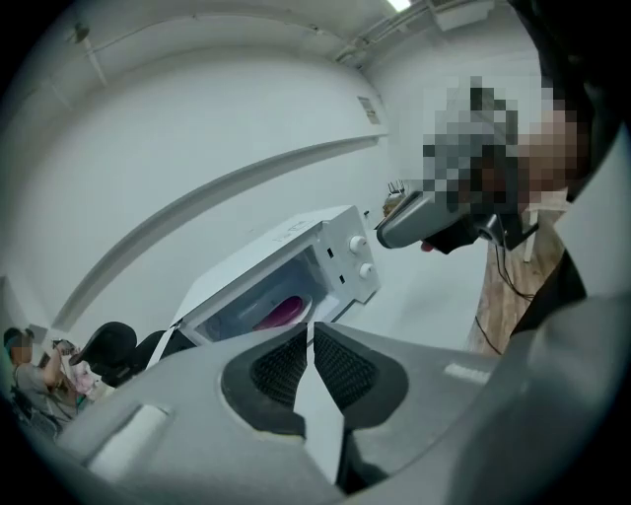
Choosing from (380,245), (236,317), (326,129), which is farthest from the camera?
(326,129)

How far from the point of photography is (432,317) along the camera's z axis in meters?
0.263

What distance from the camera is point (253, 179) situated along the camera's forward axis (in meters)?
1.265

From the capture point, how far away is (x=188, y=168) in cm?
85.7

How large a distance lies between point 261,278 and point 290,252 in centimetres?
7.4

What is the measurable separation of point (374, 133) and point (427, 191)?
115.05 inches

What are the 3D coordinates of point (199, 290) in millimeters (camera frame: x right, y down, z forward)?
(-257, 97, 280)

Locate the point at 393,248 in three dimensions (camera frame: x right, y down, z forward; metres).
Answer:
(0.073, 0.001, 0.128)

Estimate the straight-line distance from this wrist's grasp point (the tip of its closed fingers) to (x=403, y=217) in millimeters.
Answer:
102

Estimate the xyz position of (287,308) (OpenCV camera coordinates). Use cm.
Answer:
(-7.0, 16.0, 37.1)

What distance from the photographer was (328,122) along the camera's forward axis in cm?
153.8

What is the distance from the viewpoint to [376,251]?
23.22 inches

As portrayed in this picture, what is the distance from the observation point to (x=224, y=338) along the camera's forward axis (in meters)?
0.342

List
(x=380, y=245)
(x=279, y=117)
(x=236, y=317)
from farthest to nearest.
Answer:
(x=279, y=117) > (x=380, y=245) > (x=236, y=317)

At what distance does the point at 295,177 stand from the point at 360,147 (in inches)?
53.14

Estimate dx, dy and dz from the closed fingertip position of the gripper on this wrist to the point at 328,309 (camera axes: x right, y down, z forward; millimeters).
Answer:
(31, 110, 264)

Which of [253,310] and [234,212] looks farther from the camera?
[234,212]

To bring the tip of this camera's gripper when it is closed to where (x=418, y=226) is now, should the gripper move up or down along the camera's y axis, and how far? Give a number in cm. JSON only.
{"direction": "up", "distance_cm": 7.0}

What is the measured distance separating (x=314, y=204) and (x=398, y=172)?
242.9 cm

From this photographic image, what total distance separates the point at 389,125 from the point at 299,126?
2.447 m

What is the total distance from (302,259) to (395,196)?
2.629 meters

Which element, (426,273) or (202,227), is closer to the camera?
(426,273)

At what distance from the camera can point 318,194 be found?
1.684 metres

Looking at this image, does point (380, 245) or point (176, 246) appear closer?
point (380, 245)

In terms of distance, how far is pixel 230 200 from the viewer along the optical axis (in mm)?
1184

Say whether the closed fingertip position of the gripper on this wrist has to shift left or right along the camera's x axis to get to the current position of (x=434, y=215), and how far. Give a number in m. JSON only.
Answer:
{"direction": "right", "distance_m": 0.087}

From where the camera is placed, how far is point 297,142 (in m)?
1.336
